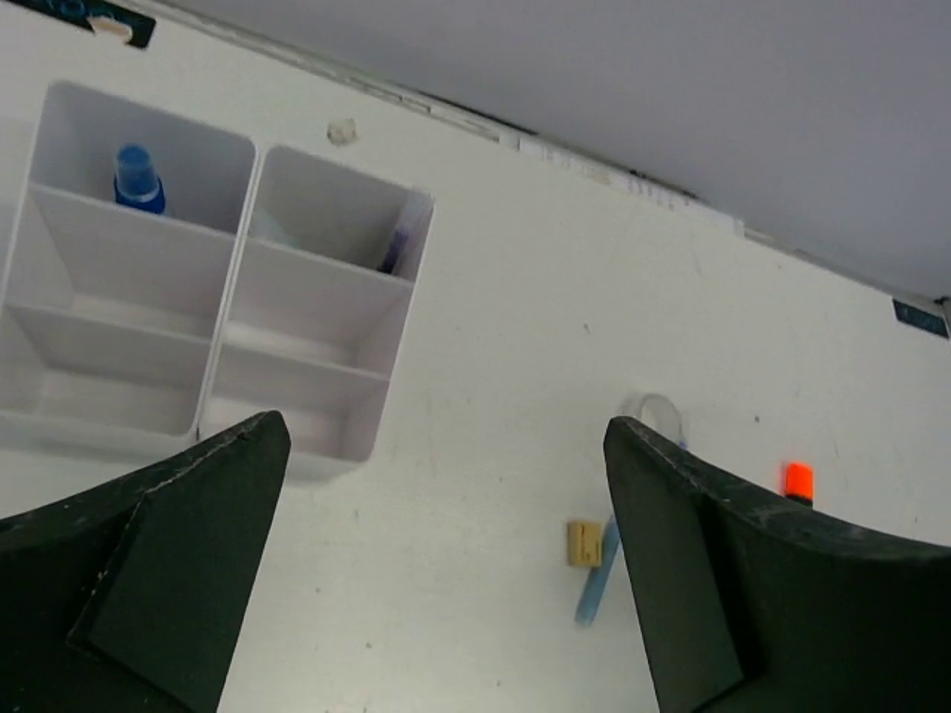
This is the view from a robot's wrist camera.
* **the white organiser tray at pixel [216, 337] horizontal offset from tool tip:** 12.1cm left
